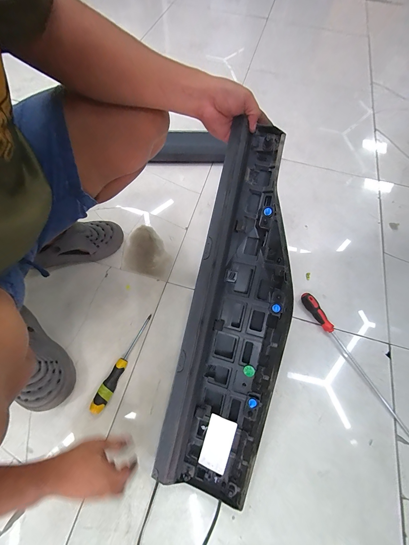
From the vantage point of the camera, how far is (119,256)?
26.84 inches

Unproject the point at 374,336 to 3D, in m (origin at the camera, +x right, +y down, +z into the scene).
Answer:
(0.441, 0.167, 0.602)

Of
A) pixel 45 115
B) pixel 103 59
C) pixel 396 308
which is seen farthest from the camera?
pixel 396 308

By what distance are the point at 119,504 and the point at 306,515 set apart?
0.362 metres

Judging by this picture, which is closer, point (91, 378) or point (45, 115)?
point (45, 115)

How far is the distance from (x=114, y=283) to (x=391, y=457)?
0.762 m

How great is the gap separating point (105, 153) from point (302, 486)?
2.437 ft

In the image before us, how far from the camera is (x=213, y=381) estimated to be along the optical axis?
1.452 ft

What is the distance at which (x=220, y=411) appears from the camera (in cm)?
44.0

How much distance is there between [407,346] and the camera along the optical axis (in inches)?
23.86

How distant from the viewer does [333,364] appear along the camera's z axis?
1.881ft

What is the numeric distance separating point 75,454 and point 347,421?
54.8 centimetres

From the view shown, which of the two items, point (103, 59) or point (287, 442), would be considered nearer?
point (103, 59)

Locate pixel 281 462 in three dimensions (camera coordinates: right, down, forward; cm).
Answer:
(16.1, 39.7, 48.5)

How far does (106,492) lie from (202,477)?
17.8cm

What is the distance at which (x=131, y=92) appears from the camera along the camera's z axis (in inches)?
13.92

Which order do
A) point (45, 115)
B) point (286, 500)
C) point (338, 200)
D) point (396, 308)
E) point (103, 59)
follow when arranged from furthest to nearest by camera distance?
point (338, 200) > point (396, 308) > point (286, 500) > point (45, 115) > point (103, 59)

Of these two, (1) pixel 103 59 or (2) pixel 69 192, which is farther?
(2) pixel 69 192

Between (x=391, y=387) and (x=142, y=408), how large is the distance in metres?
0.586

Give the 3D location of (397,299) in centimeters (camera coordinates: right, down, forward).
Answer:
(55.2, 7.7, 66.4)

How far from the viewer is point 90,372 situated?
1.757ft

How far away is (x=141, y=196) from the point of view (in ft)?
2.567

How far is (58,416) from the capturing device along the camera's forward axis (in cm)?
49.8
